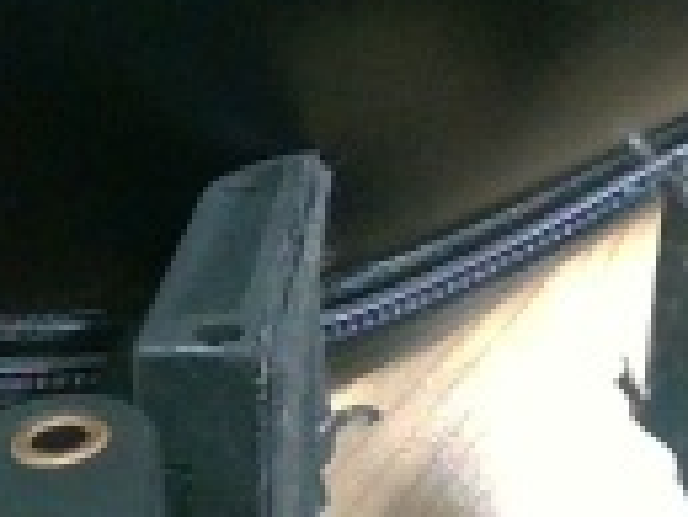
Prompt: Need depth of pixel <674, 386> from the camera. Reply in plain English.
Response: The range from the camera to pixel <674, 386> is 4.0 inches.

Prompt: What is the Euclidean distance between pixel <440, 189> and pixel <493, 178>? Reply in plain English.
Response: Pixel <440, 189> and pixel <493, 178> are 0.5 inches apart.

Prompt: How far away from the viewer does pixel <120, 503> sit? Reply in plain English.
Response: The camera is separated from pixel <120, 503> by 2.6 inches.

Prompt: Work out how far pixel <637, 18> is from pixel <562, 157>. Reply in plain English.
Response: The straight-line distance between pixel <637, 18> and pixel <562, 157> is 0.8 inches.

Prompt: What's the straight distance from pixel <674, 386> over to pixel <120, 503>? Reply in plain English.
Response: The 3D distance between pixel <674, 386> and pixel <120, 503> comes to 2.2 inches.

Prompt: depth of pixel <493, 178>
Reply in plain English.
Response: Relative to the camera, pixel <493, 178> sits at a depth of 5.4 inches.

